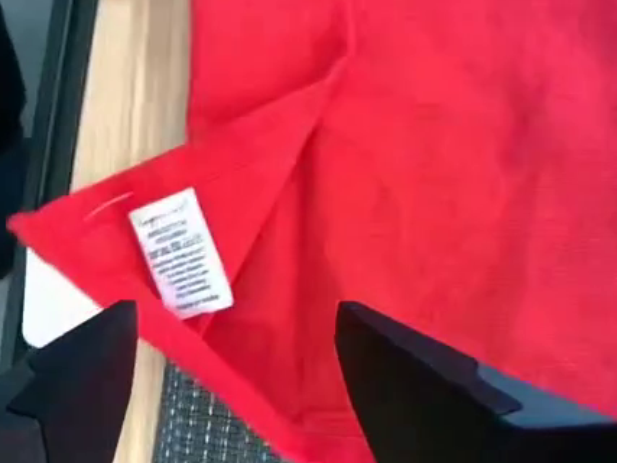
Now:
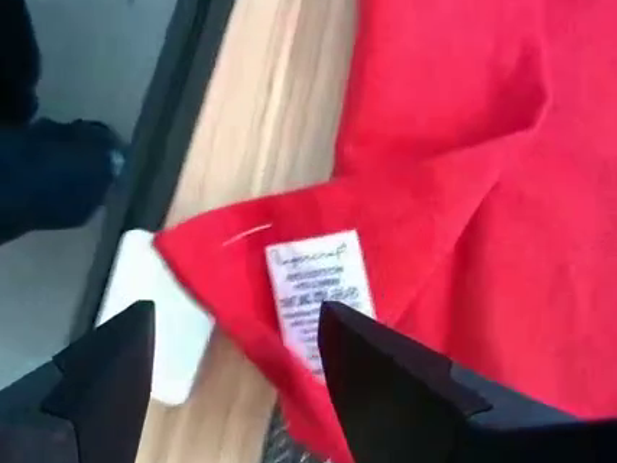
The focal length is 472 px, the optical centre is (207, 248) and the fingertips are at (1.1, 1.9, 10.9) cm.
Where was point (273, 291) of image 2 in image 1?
[141, 248]
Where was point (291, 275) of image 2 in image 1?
[150, 233]
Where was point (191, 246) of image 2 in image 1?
[58, 224]
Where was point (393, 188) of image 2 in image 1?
[225, 143]
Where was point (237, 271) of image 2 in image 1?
[105, 237]
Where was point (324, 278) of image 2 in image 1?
[175, 230]
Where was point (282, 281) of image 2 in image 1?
[145, 239]
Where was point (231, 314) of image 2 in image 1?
[102, 274]
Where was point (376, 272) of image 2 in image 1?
[214, 219]
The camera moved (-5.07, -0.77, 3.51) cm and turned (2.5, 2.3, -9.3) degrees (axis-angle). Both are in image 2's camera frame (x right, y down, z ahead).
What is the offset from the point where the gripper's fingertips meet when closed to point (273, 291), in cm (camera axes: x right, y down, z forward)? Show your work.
Match in image 1: (141, 248)
Lens distortion: small
Corrected for the turn = (141, 248) rotated by (-2.5, -2.3, 9.3) degrees = (121, 256)
Shift in x = 121 - 273 = -152 px
Pixels from centre = 121 - 207 = -86 px
Depth = (focal length * move right - pixels from centre * move ahead) / shift = (472 * (-5.07) - (-86) * 3.51) / (-152) = (-2393.04 - (-301.86)) / (-152) = -2091.18 / (-152) = 13.8 cm
Right of the camera = (x - centre x) * depth / focal length = (273 - 207) * 13.8 / 472 = 1.9 cm
Down from the camera = (y - centre y) * depth / focal length = (291 - 248) * 13.8 / 472 = 1.3 cm
From the fingertips = (right, down, depth) - fingertips = (1.9, 1.3, 13.8) - (1.1, 1.9, 10.9) = (0.8, -0.6, 2.9) cm
Would closing now pinch that exact spot? no
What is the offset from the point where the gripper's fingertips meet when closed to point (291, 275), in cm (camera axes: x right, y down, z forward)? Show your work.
Match in image 1: (150, 233)
Lens distortion: small
Corrected for the turn = (150, 233) rotated by (-2.5, -2.3, 9.3) degrees = (132, 243)
Shift in x = 132 - 291 = -159 px
Pixels from centre = 132 - 207 = -75 px
Depth = (focal length * move right - pixels from centre * move ahead) / shift = (472 * (-5.07) - (-75) * 3.51) / (-159) = (-2393.04 - (-263.25)) / (-159) = -2129.79 / (-159) = 13.4 cm
Right of the camera = (x - centre x) * depth / focal length = (291 - 207) * 13.4 / 472 = 2.4 cm
Down from the camera = (y - centre y) * depth / focal length = (275 - 248) * 13.4 / 472 = 0.8 cm
From the fingertips = (right, down, depth) - fingertips = (2.4, 0.8, 13.4) - (1.1, 1.9, 10.9) = (1.3, -1.1, 2.5) cm
Would closing now pinch that exact spot? no
